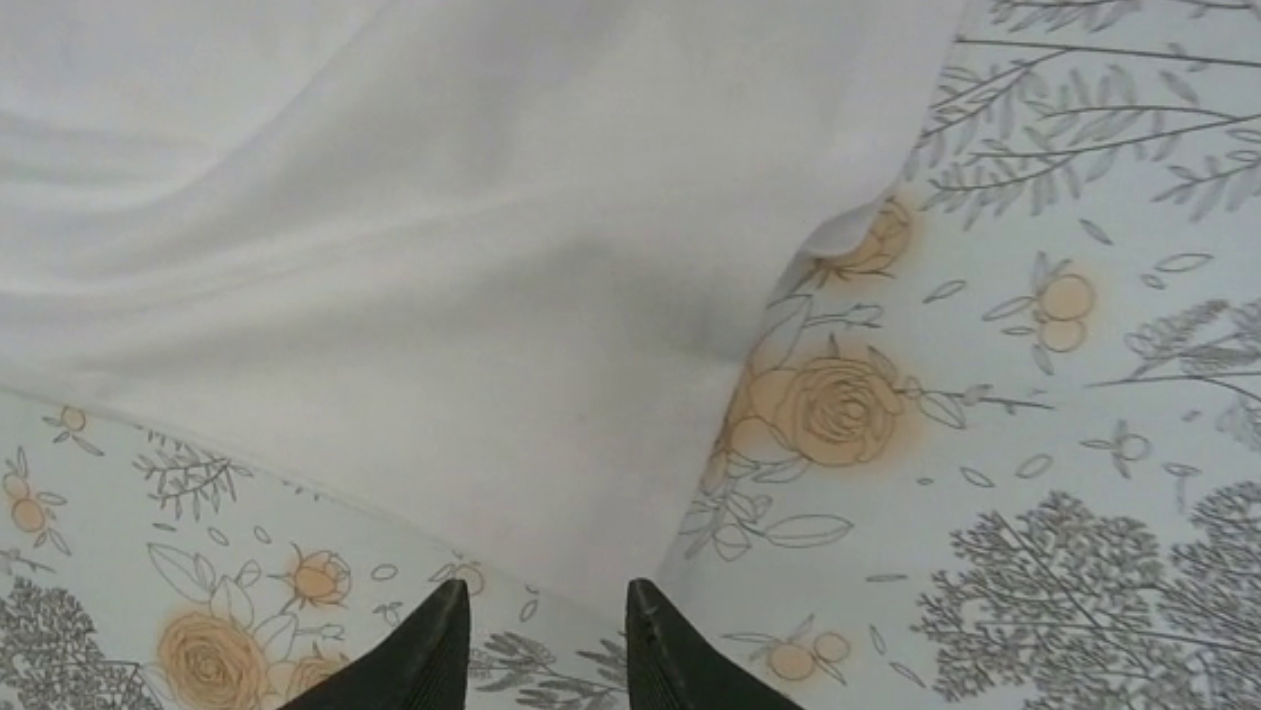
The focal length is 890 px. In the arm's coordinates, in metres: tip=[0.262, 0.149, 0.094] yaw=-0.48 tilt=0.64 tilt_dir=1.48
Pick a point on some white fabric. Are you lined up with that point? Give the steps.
White fabric: pixel (414, 221)
Where the gripper would land if it went straight down: (636, 473)
Offset right in the image: about -0.057 m
Offset up in the image: about 0.062 m
Image right, in the arm's axes = (cos(yaw), sin(yaw)) = (cos(-0.48), sin(-0.48)) = (0.887, -0.462)
Image up, in the arm's axes = (-sin(yaw), cos(yaw)) = (0.462, 0.887)
Move = offset right * image right + offset up * image up = -0.057 * (0.887, -0.462) + 0.062 * (0.462, 0.887) = (-0.022, 0.081) m
New position = tip + move = (0.262, 0.149) + (-0.022, 0.081) = (0.240, 0.230) m
Length of the move = sqrt((-0.022)^2 + 0.081^2) = 0.084 m
Lined up (within 0.02 m)? 0.084 >= 0.02, so no
